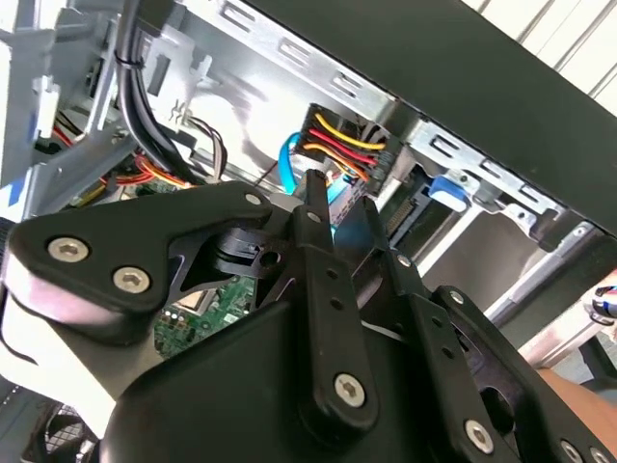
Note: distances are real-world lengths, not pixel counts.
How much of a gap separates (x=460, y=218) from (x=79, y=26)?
0.255m

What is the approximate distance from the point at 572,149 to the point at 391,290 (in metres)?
0.099

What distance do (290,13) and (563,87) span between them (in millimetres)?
100

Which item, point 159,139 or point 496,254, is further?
point 496,254

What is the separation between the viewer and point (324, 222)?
4.82 inches

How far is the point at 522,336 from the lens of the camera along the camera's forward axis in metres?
0.195

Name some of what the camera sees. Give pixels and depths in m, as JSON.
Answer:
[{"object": "black power connector", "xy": [371, 159], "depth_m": 0.153}]

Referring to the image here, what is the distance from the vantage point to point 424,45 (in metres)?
0.129

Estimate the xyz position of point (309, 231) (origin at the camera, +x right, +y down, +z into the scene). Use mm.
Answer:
(1, 0, 116)

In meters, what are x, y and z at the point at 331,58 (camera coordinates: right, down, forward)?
(0.008, -0.061, 0.135)

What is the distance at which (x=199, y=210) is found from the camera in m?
0.095

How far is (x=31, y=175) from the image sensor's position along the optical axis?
6.74 inches

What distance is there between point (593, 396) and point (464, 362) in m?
0.426

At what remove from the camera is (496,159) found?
0.150m

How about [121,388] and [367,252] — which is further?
[367,252]

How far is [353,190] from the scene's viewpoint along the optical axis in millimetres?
239

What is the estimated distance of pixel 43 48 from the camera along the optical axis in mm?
133

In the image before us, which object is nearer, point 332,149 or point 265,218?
point 265,218
